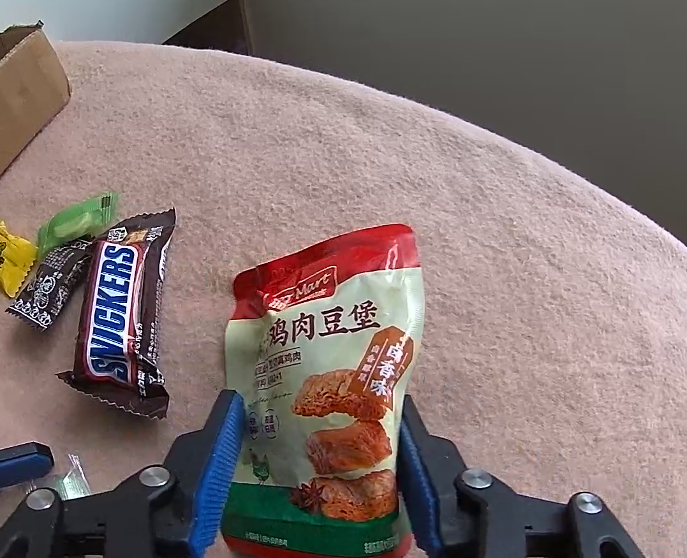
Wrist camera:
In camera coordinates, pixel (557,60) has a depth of 17.7 inches.
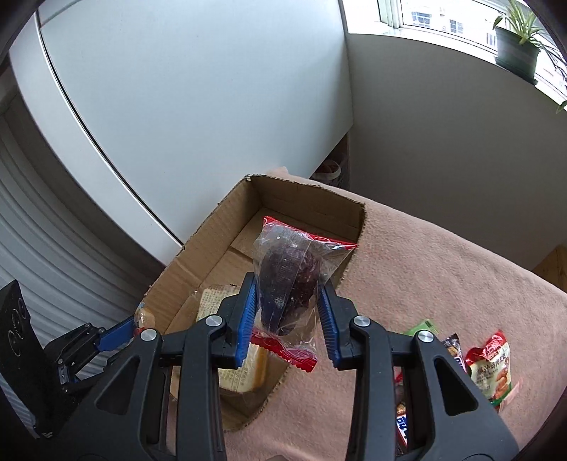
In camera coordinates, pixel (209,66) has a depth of 8.6 inches.
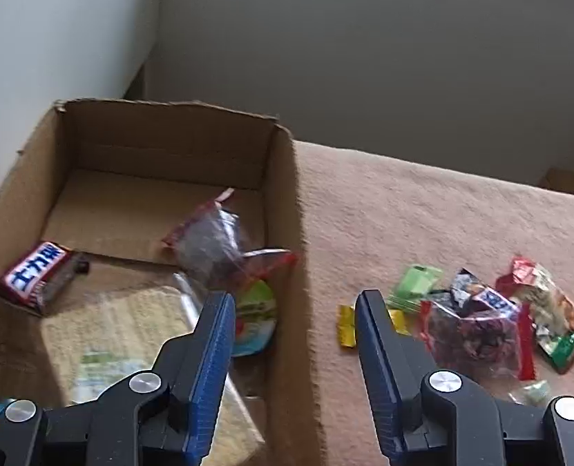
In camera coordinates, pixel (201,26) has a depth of 26.8 inches.
